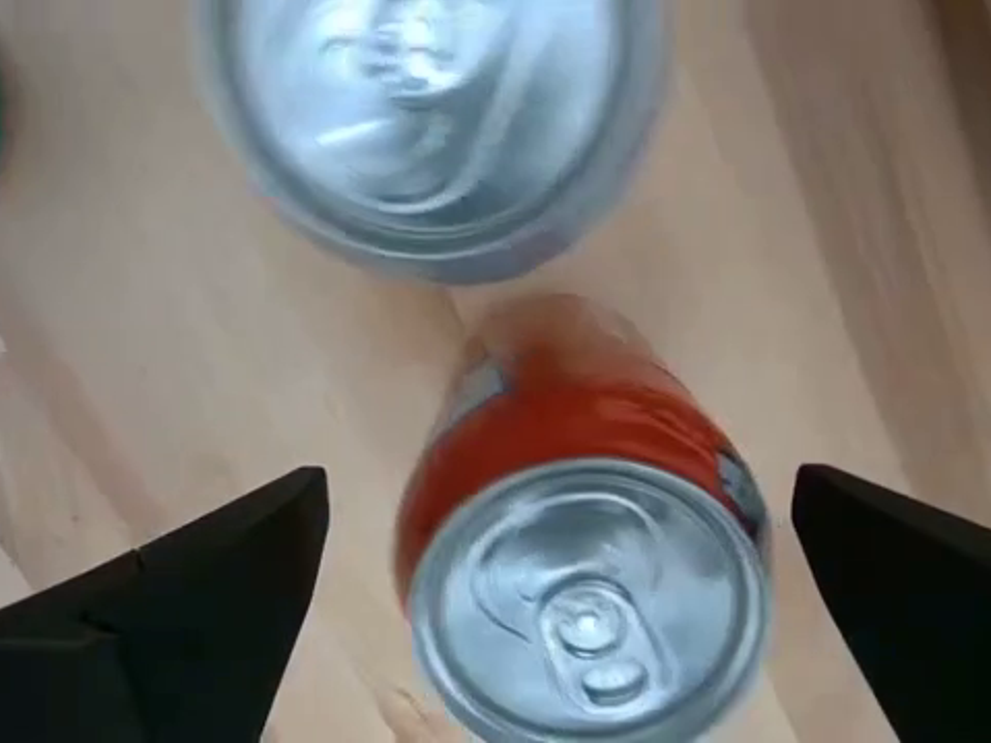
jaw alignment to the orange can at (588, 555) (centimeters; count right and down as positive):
[0.1, 0.1]
